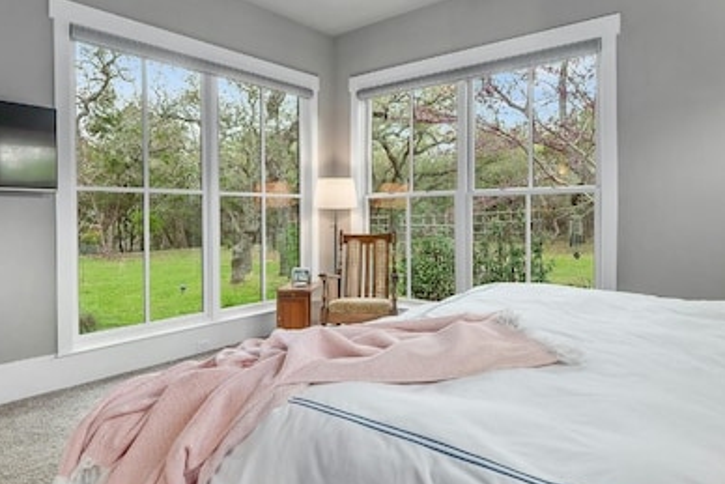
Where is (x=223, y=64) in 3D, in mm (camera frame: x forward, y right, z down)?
(4025, -1147, -1466)

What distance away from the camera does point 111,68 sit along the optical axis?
3.44 meters

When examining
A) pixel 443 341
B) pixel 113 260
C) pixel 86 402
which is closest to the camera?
pixel 443 341

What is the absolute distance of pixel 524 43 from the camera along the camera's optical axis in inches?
149

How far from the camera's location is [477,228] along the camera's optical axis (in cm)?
424

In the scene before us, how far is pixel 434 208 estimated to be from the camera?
4.50 meters

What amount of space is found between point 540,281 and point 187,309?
279cm

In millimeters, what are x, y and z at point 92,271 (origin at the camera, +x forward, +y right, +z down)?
(3407, -1854, 197)

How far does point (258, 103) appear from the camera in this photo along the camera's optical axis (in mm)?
4462

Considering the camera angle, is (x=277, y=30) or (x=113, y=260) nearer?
(x=113, y=260)

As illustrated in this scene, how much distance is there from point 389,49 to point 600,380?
13.1ft

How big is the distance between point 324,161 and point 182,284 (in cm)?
185

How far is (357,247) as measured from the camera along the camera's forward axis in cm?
447

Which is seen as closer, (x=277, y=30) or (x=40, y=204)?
(x=40, y=204)

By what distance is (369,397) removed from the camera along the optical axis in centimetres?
108

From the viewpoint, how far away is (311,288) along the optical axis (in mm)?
4152

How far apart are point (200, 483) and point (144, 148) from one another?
314 cm

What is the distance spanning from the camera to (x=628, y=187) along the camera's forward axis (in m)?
3.45

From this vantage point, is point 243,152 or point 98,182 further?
point 243,152

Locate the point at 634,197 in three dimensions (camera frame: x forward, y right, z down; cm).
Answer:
(343, 182, -31)

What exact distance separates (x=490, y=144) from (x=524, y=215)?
0.66m

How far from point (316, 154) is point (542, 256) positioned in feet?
7.55

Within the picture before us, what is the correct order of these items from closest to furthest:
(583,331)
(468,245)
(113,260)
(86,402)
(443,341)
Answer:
(443,341)
(583,331)
(86,402)
(113,260)
(468,245)
